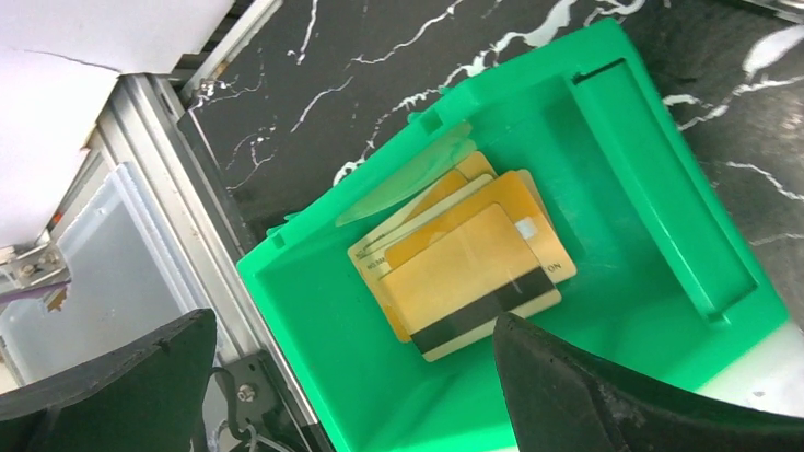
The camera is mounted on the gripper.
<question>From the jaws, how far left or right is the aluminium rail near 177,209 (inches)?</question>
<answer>Left 5.6 inches</answer>
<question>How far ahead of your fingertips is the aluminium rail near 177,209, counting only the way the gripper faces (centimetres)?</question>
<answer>~19.2 centimetres</answer>
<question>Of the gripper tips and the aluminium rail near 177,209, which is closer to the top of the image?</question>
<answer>The aluminium rail near 177,209</answer>
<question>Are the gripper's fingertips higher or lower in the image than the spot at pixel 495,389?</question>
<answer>Higher</answer>
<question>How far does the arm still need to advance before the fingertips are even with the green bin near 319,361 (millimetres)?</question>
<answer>~30 millimetres</answer>
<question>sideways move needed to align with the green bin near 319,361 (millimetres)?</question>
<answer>Left 17 millimetres</answer>
